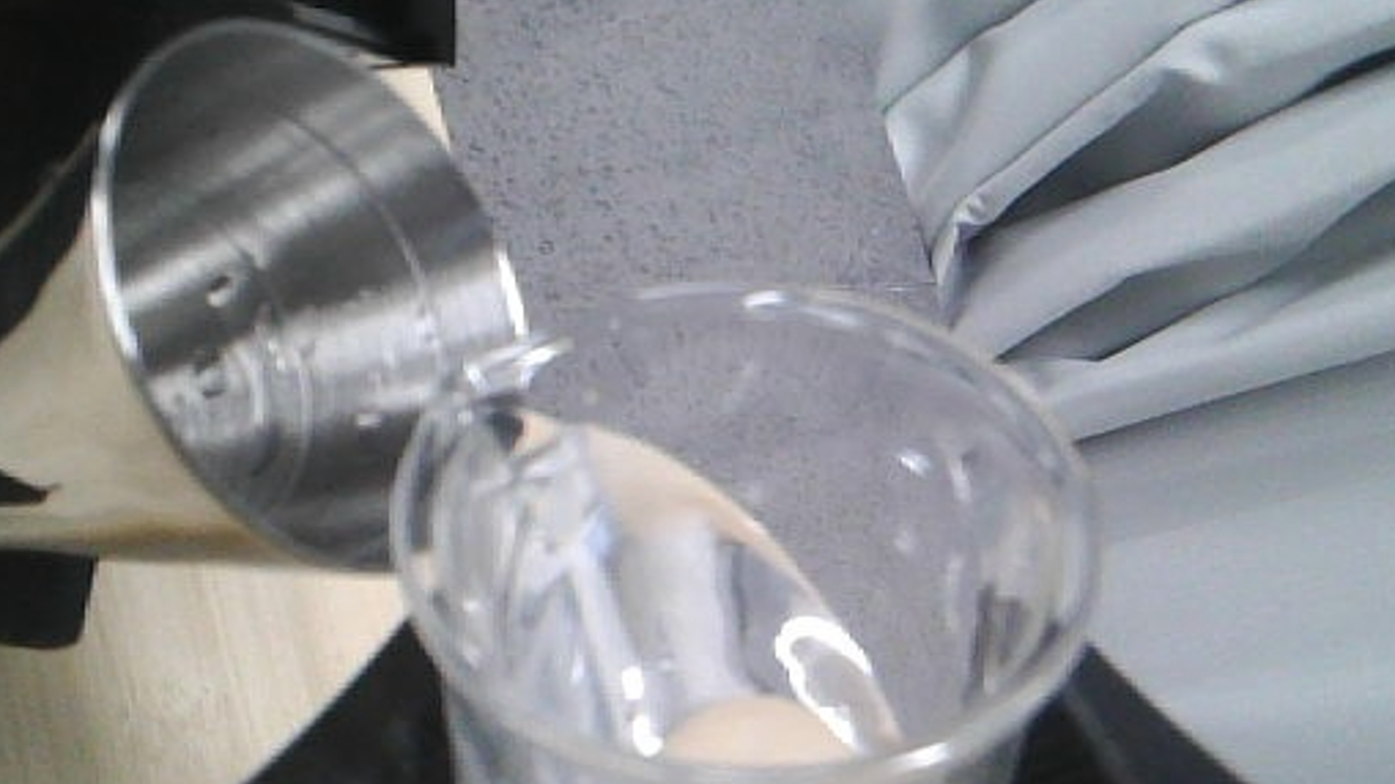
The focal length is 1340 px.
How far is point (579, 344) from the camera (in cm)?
11.9
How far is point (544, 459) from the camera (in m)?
0.120
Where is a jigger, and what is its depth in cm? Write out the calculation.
Position in the image: (187, 363)
Endpoints: (63, 550), (425, 124)
Size in the image = sqrt((425 - 63)^2 + (550 - 124)^2) = 559 px
Physical size ≈ 5.1 cm
Distance = focal length * physical size / size in the image = 1340 * 5.1 / 559 = 12.2 cm
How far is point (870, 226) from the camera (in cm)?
56.6
